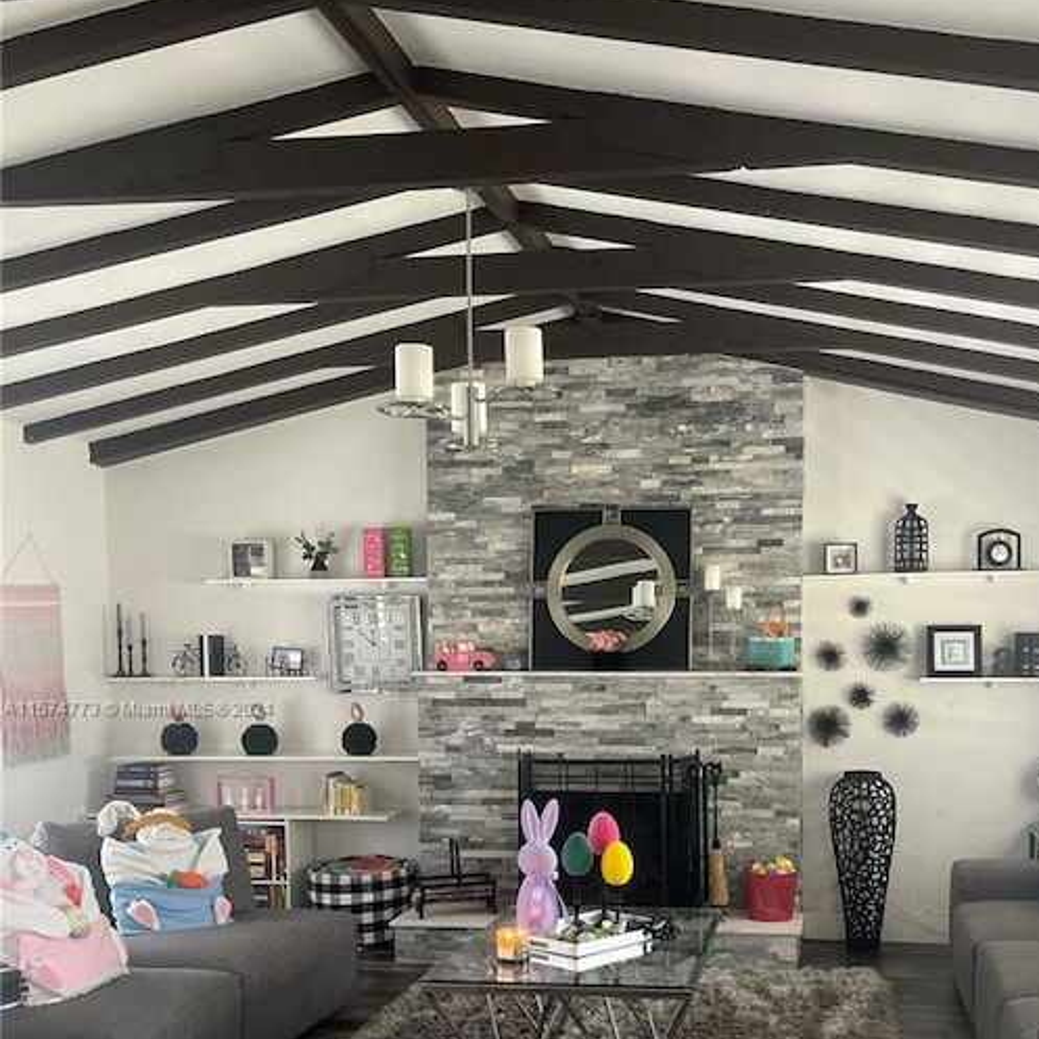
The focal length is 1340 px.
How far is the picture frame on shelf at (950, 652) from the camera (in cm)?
696.1
